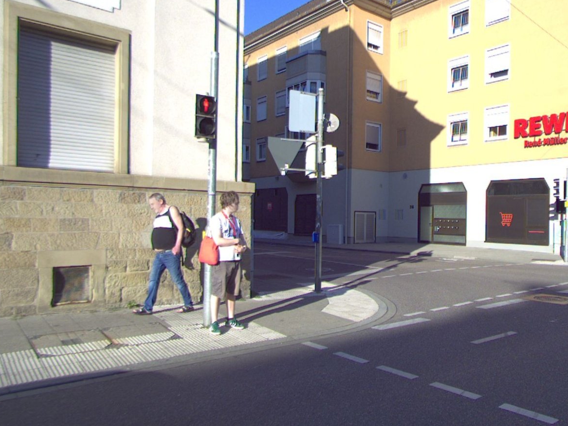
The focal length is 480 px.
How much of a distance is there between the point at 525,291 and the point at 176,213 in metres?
7.14

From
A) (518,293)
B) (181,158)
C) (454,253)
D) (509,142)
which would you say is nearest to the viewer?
(181,158)

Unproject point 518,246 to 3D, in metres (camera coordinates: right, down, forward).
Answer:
(10.91, 1.48, 21.28)

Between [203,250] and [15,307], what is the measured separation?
2634mm

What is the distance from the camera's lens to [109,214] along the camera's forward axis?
24.9 feet

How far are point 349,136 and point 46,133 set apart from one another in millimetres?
20692

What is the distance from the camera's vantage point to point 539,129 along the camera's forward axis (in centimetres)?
2034

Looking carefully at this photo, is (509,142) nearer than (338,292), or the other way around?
(338,292)

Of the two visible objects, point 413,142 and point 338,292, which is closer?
point 338,292

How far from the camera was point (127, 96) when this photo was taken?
7759 millimetres

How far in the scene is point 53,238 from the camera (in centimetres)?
716

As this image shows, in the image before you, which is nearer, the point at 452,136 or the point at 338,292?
the point at 338,292

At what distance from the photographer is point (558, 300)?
839 centimetres

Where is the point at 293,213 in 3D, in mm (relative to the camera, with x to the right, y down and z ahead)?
(717, 6, 30996)

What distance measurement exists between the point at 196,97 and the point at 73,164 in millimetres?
2366

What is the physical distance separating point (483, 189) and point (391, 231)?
6.58 meters

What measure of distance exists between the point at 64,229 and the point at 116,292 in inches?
44.4

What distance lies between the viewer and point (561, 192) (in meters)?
17.2

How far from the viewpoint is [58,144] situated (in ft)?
24.5

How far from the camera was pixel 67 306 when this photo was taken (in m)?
7.24

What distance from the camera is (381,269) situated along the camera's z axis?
13948 millimetres

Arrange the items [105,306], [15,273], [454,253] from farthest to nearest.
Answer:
[454,253] → [105,306] → [15,273]

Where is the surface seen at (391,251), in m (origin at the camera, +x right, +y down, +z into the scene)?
(5.03, 1.72, 22.00)
